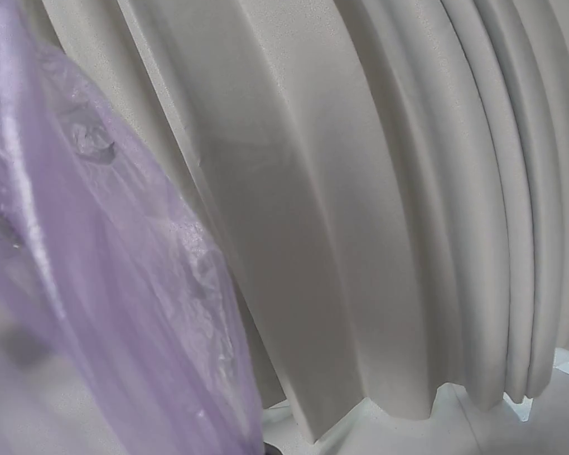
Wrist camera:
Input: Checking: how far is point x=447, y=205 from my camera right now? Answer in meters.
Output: 0.400 m
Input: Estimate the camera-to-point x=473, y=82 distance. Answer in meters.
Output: 0.301 m
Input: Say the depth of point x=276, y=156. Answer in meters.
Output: 0.414 m
